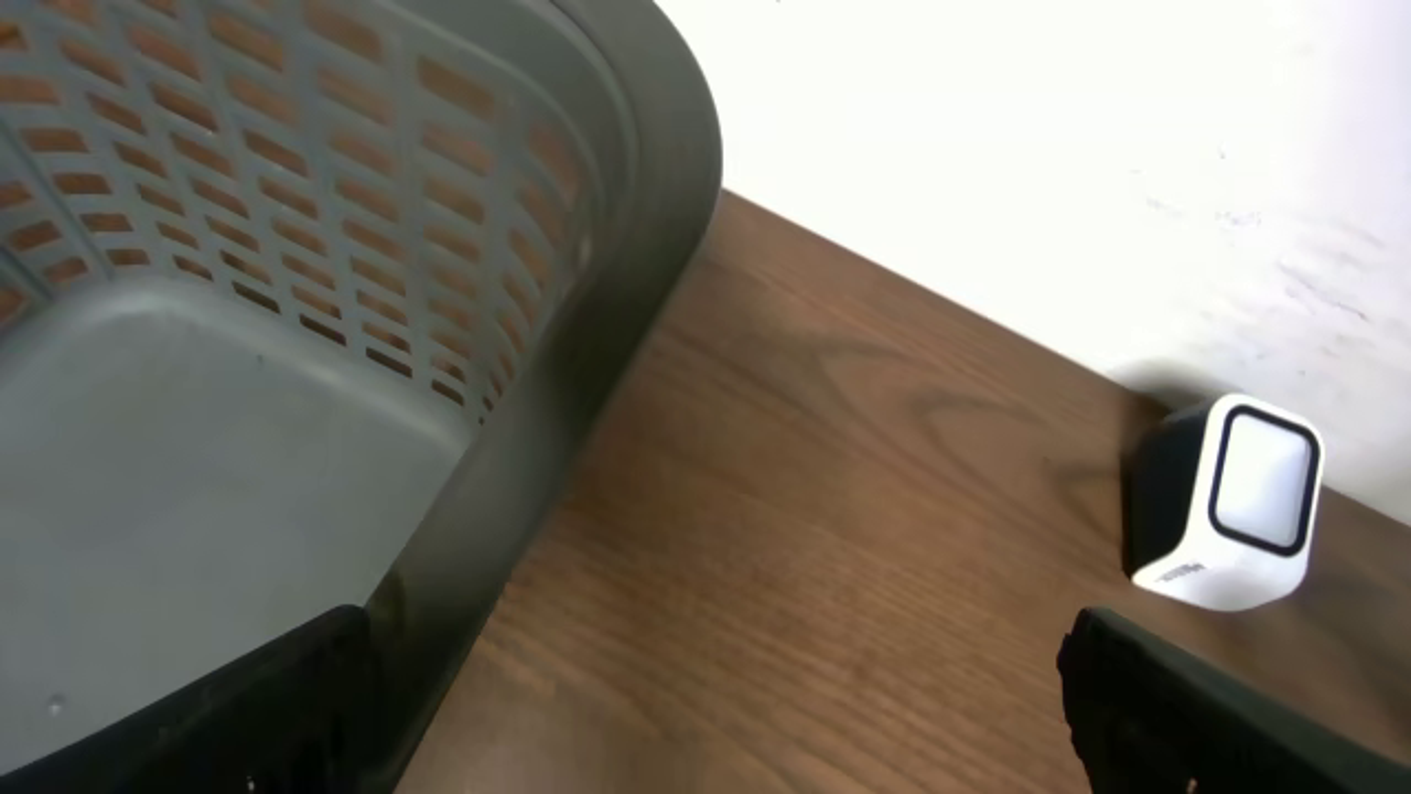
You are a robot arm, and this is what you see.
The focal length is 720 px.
Measured along its longest side, the scanner at pixel (1231, 499) is about 14 cm.
Looking at the basket at pixel (265, 331) and the scanner at pixel (1231, 499), what sits nearer the lens is the basket.
